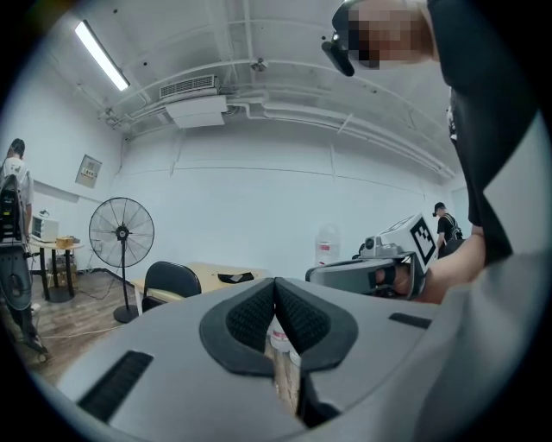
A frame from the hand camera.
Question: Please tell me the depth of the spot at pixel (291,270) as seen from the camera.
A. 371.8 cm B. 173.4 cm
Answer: B

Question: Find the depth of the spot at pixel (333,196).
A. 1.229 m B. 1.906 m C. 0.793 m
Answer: B

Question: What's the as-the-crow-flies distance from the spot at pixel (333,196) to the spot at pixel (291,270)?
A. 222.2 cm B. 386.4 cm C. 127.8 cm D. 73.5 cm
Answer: C

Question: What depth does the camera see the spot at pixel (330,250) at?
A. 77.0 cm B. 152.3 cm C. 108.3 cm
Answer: B

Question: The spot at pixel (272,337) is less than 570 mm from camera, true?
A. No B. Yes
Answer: A

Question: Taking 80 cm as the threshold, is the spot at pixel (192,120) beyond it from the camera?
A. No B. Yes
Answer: B

